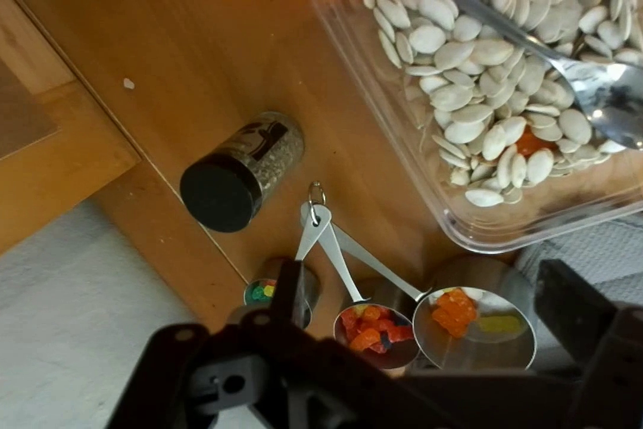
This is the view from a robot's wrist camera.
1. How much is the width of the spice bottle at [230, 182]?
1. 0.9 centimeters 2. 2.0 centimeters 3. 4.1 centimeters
3
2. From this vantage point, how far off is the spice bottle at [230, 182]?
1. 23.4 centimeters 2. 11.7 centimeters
1
